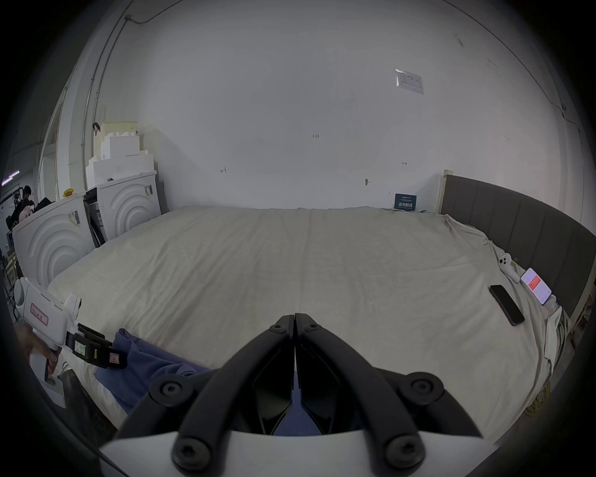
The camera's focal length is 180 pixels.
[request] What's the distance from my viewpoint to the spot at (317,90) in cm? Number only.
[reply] 85
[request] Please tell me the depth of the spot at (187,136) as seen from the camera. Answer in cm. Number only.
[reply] 101
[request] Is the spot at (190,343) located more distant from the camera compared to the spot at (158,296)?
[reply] no
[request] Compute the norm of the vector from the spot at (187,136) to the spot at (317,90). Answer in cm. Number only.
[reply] 97
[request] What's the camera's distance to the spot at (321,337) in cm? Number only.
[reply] 8
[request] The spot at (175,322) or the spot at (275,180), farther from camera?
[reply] spot at (275,180)
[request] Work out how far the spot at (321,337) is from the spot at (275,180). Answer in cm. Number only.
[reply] 113
